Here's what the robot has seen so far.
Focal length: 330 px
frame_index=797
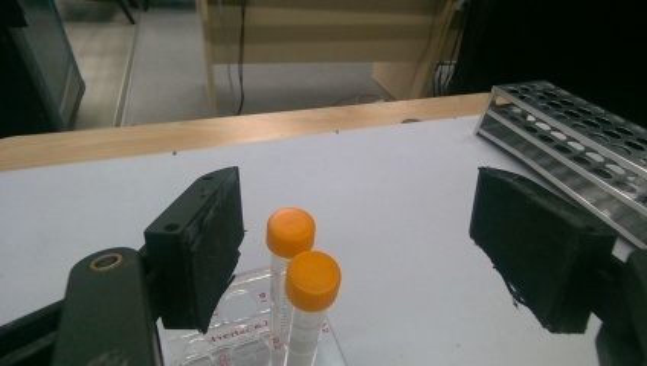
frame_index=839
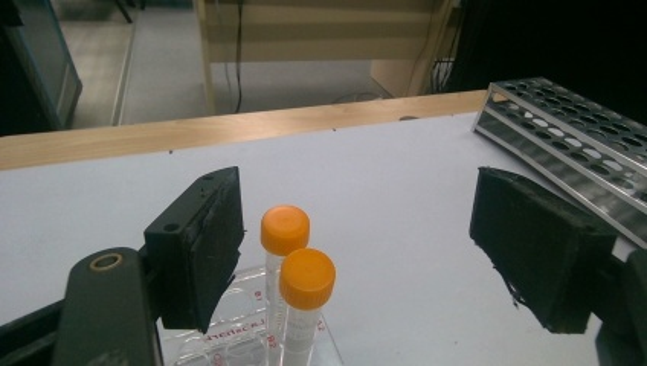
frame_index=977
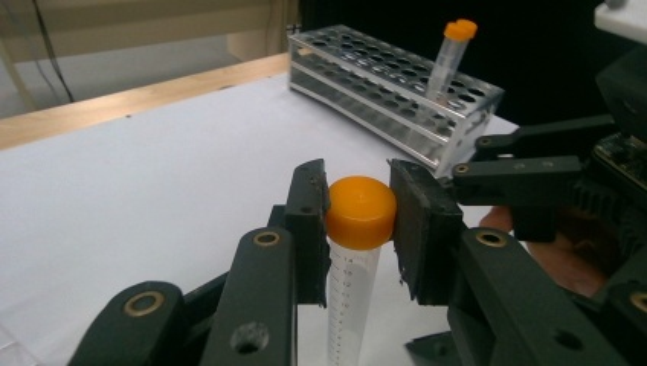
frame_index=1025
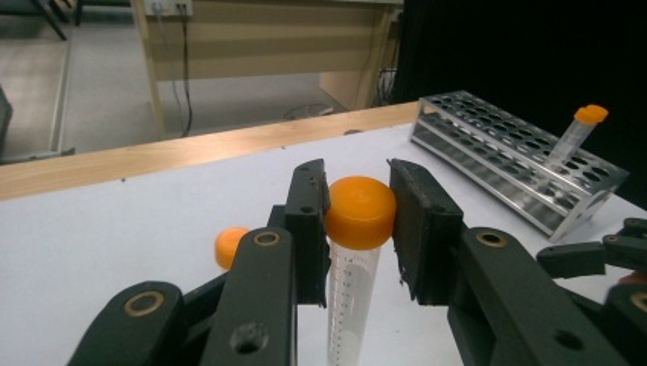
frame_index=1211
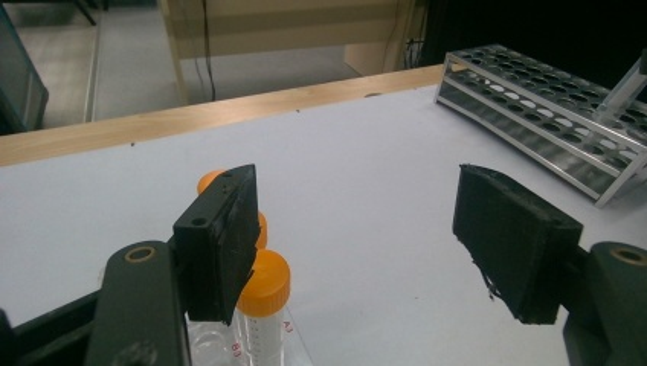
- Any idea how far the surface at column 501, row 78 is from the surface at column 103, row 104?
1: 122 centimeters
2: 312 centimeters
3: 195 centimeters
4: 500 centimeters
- 3
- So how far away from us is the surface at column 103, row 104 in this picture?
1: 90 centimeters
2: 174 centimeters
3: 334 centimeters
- 2
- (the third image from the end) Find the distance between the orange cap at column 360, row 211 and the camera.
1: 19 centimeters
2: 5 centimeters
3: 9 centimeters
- 3
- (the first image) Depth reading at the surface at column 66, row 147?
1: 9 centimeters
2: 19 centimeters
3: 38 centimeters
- 3
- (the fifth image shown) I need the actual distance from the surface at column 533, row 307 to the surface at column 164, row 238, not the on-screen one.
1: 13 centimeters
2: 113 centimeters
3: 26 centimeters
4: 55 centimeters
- 3
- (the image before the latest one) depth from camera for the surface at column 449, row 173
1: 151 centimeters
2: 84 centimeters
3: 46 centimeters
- 3
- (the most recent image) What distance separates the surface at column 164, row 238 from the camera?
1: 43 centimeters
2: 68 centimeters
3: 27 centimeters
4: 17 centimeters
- 3
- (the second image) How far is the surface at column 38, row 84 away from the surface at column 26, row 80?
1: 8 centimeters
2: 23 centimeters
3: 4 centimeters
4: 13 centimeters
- 1
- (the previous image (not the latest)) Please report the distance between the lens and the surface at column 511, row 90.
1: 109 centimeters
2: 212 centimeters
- 1
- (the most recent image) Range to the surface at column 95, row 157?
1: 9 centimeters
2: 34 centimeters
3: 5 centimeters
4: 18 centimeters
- 2
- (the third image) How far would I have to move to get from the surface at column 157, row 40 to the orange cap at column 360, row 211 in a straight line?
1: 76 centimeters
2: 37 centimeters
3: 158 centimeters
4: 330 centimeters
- 3
